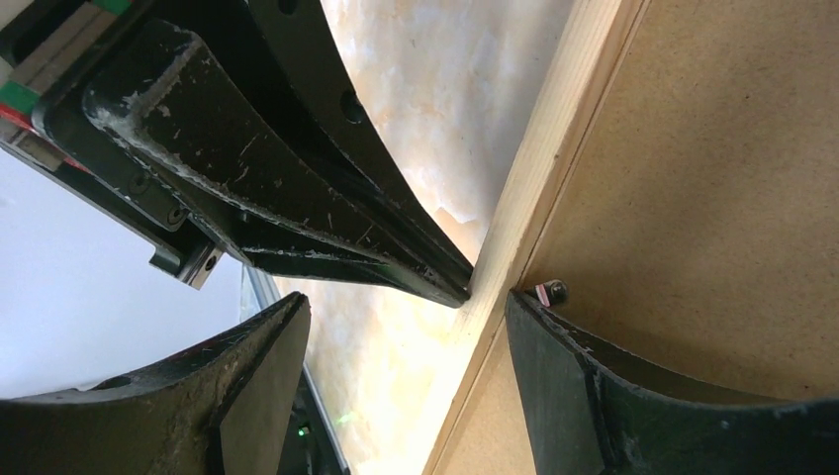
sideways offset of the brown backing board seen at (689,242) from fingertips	68 mm right
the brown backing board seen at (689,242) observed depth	101 mm
